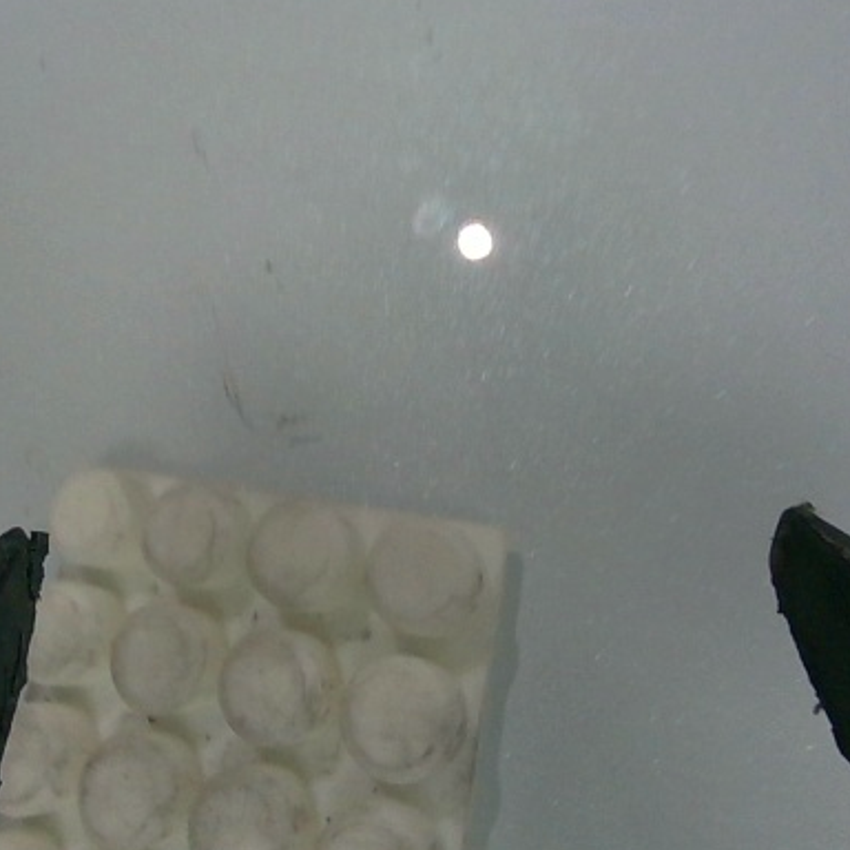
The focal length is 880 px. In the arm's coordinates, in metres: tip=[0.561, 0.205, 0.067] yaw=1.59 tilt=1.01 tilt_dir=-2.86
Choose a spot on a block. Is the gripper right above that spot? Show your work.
Block: pixel (257, 685)
Spot straight below the gripper: (528, 651)
Error right in the image ≈ -0.057 m
Error up in the image ≈ -0.009 m
Image right, in the arm's axes = (cos(yaw), sin(yaw)) = (cos(1.59), sin(1.59)) = (-0.019, 1.000)
Image up, in the arm's axes = (-sin(yaw), cos(yaw)) = (-1.000, -0.019)
Move = error right * image right + error up * image up = -0.057 * (-0.019, 1.000) + (-0.009) * (-1.000, -0.019) = (0.010, -0.057) m
New position = tip + move = (0.561, 0.205) + (0.010, -0.057) = (0.571, 0.148) m
Distance to move = sqrt(0.010^2 + (-0.057)^2) = 0.058 m
Lined up (within 0.02 m)? 0.058 >= 0.02, so no
